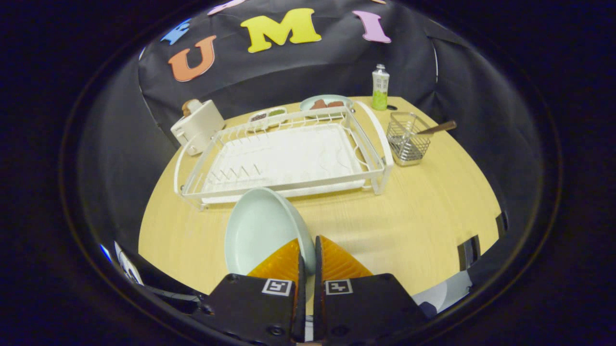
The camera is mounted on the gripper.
Can you tell how far the bottle located at (380, 88) is from the camera? Use m. Tell me briefly. 0.402 m, roughly.
farther from camera: the bare wooden table located at (414, 216) than the white dish rack located at (288, 158)? No.
What distance is the pale plate located at (260, 230) from the camera at? Use m. Tell me briefly. 0.195 m.
Estimate depth: point (432, 174). Use m. Tell me briefly. 0.268 m or so.
i need the depth for the wooden-handled spoon located at (435, 128)
Use m. Tell me briefly. Roughly 0.205 m from the viewpoint.
